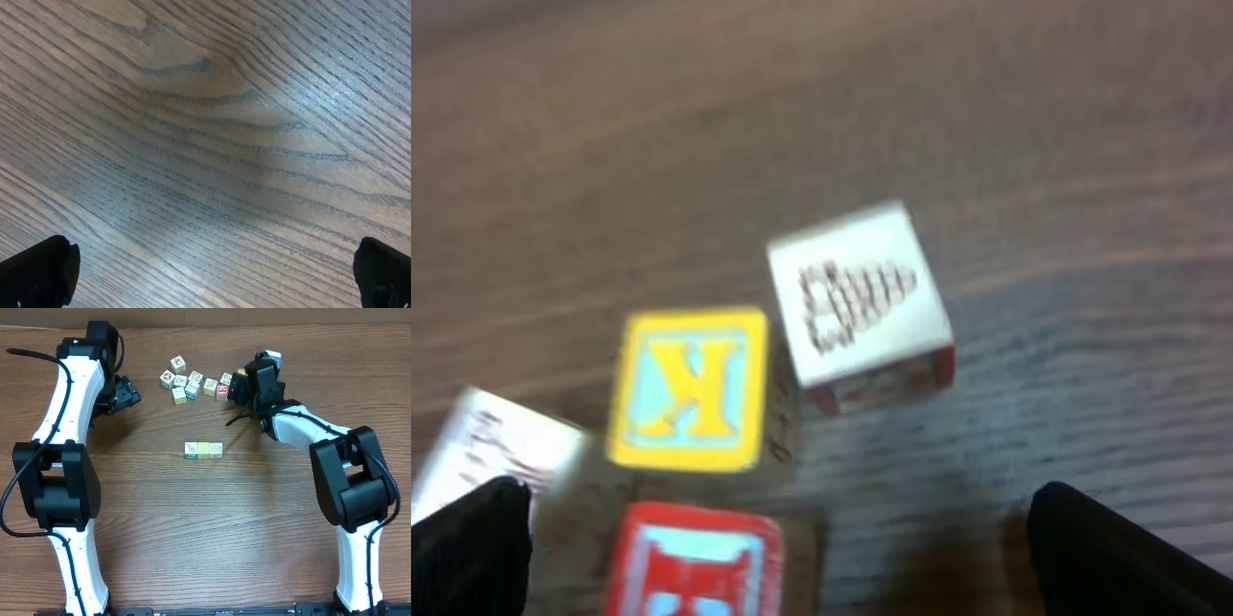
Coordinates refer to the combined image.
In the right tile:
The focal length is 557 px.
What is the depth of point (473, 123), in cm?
19.8
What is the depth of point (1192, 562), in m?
0.069
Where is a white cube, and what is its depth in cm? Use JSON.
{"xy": [860, 308], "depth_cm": 10.6}
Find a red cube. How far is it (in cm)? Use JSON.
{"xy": [694, 565], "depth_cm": 9.3}
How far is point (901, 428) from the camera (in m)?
0.124
